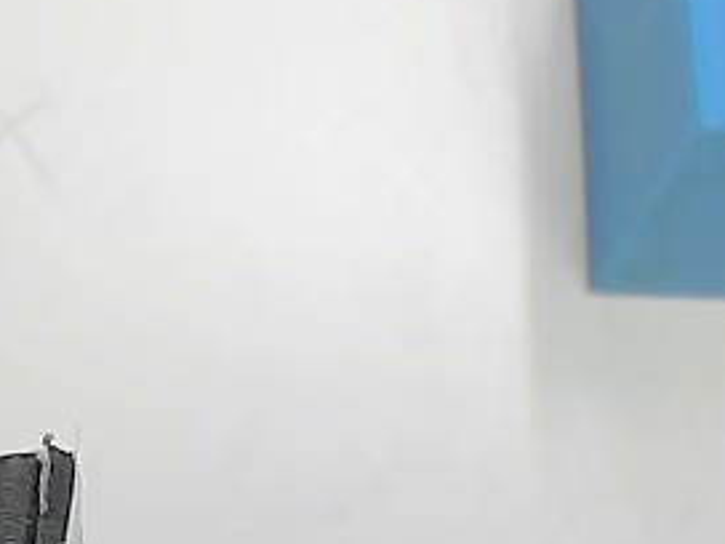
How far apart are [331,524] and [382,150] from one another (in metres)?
0.058

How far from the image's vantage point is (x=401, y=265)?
0.267 m

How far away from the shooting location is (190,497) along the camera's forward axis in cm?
25.1

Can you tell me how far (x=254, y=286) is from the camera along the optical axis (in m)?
0.264

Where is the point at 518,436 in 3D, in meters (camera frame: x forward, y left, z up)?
(0.260, -0.022, -0.023)

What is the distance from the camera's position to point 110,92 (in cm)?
27.3

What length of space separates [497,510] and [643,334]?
35mm

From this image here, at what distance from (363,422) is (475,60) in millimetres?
61

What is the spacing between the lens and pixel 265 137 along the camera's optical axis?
27.3cm

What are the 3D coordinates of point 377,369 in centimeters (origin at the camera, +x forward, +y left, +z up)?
(26.1, -0.2, -1.4)

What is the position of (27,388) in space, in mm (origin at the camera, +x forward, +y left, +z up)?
(254, 46, -16)

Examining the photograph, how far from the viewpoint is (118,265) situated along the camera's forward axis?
0.861 feet

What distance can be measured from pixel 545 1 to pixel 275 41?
0.044 metres

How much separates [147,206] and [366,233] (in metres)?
0.032

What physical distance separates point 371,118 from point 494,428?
51 millimetres

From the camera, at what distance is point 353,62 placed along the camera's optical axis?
0.917 feet

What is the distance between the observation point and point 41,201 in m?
0.265

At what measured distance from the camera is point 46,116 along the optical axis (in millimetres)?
270
